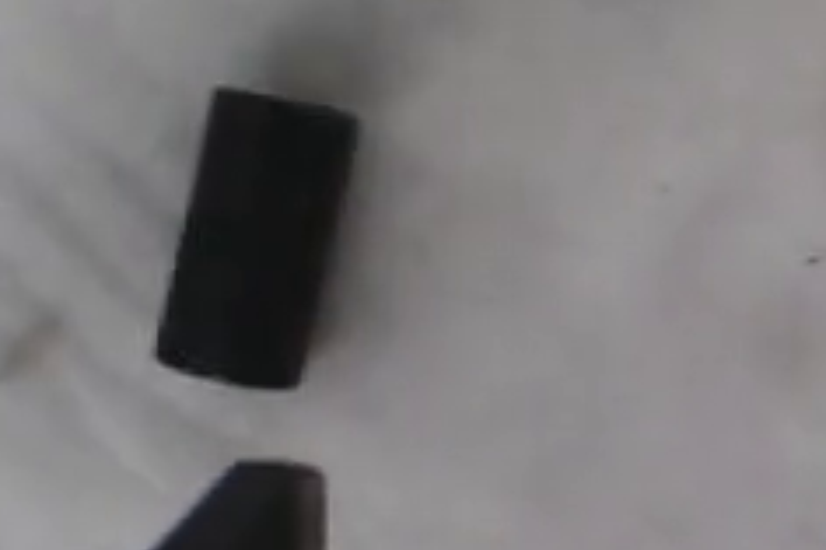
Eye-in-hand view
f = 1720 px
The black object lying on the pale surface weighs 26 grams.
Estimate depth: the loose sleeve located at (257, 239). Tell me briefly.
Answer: Close to 7.7 inches.
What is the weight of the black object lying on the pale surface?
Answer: It weighs 26 grams.
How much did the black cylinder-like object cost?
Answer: Can't tell from the photo
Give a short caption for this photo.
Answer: Dark object on a pale surface
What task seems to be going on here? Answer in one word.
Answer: Grasping
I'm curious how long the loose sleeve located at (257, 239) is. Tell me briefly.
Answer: Around 1.3 inches, longest side.
